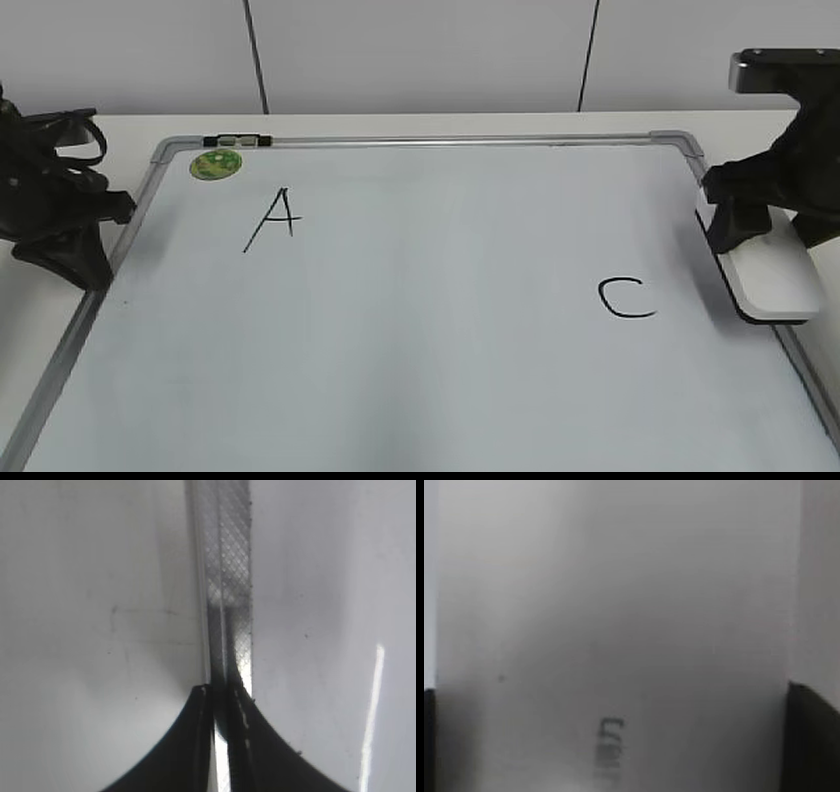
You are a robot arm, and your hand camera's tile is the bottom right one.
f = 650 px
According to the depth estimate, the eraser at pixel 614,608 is 108mm from the camera.
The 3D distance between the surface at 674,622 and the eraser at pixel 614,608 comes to 10mm.
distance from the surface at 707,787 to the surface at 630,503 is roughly 50mm
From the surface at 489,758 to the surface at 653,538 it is 46mm.
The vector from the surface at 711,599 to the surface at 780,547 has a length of 14mm.
